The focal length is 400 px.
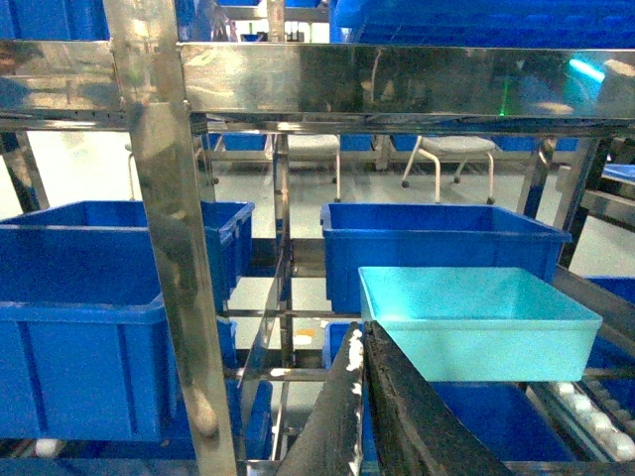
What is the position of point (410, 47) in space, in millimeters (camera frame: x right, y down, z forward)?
(46, -107, 214)

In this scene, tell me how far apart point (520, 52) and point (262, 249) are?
3.079ft

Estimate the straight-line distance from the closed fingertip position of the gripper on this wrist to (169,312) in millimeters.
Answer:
232

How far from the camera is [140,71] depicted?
0.724 ft

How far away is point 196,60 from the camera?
0.220 meters

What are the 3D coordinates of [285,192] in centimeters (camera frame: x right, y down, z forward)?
(-9.9, -13.8, 102.1)

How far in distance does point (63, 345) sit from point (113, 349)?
0.051 m

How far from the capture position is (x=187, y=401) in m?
0.334

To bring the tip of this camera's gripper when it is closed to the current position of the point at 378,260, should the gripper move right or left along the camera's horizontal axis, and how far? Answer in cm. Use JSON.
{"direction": "right", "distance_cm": 9.7}

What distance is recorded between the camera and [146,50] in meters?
0.215

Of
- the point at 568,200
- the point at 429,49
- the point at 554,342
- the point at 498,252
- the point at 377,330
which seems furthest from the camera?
the point at 568,200

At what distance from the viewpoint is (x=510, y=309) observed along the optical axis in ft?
2.552

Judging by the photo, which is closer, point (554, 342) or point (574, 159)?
point (554, 342)

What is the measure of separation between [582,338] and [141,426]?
1.884 ft

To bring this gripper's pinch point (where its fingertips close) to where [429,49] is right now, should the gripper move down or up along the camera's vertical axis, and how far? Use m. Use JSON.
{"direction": "up", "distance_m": 0.129}

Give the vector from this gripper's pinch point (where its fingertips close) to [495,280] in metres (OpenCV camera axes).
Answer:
(0.318, 0.041, 0.663)

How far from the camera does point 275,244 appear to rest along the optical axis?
1.078 metres

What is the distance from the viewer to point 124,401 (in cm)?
42.2

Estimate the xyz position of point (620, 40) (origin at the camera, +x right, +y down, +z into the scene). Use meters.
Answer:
(0.189, -0.132, 0.254)

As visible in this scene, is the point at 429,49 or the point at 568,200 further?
the point at 568,200

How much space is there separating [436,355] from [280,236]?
59.7 centimetres

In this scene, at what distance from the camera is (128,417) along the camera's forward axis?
1.403ft

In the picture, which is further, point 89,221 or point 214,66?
point 89,221

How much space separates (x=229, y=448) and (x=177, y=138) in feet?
0.913

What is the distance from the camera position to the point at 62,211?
954 mm

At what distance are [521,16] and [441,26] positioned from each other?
0.045 meters

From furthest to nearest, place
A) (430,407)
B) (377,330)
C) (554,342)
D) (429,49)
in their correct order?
1. (554,342)
2. (429,49)
3. (377,330)
4. (430,407)
